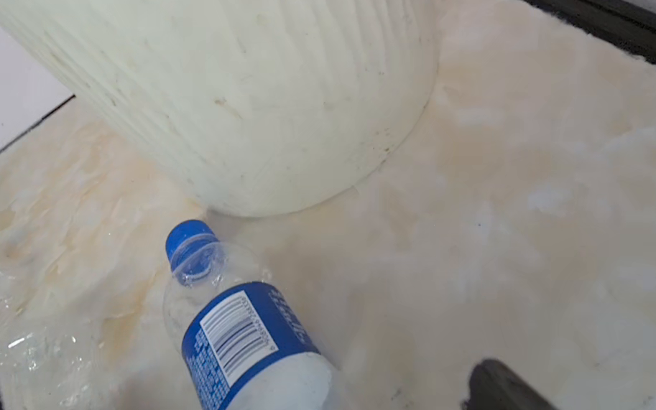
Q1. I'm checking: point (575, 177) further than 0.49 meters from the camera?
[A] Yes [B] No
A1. B

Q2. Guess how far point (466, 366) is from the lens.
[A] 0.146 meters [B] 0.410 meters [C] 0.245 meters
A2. C

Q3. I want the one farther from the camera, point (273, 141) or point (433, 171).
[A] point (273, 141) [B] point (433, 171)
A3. B

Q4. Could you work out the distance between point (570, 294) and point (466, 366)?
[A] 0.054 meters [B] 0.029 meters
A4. A

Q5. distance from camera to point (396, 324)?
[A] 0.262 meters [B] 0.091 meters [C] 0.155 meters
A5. A

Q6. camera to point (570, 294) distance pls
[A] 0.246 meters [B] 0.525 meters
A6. A

